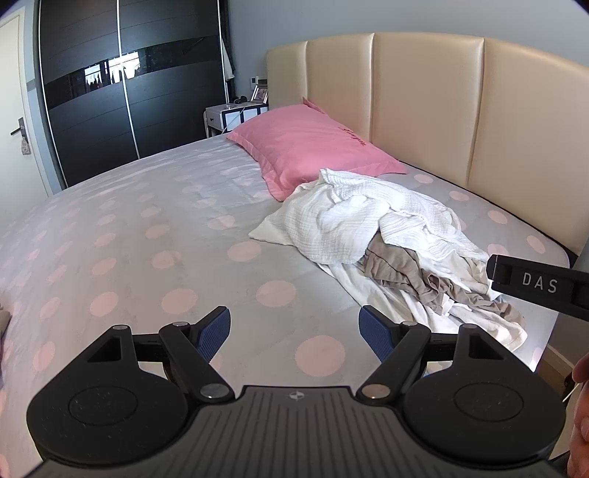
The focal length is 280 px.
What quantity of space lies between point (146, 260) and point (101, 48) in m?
2.262

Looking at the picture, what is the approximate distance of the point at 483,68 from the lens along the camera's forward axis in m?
0.557

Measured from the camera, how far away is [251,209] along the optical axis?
761mm

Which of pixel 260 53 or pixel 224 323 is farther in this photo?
pixel 260 53

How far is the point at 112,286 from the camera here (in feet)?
1.688

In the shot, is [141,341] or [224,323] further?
[224,323]

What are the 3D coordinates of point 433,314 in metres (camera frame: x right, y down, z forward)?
(0.210, 0.103, 0.376)

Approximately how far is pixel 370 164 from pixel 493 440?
3.031 ft

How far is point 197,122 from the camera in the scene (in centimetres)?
225.1

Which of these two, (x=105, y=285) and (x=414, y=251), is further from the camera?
(x=105, y=285)

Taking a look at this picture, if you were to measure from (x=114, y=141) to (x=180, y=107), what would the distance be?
666 millimetres

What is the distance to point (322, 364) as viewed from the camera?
1.207ft

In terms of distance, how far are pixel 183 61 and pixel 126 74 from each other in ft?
1.742

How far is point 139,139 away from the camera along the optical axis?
6.659 ft

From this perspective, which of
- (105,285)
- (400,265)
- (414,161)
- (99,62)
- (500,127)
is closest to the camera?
(400,265)

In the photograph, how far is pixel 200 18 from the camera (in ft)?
5.673

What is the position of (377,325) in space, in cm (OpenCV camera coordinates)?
(3.8, 3.7, 12.1)

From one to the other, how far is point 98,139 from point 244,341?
7.895 ft

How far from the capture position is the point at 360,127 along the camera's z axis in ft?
3.685

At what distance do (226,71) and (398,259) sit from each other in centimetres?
248.3

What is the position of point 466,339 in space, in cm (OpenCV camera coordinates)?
(6.1, 3.3, 8.1)

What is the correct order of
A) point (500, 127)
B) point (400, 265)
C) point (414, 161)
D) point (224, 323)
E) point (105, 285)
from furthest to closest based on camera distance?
point (414, 161), point (500, 127), point (105, 285), point (400, 265), point (224, 323)

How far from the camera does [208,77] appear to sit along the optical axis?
6.881 feet
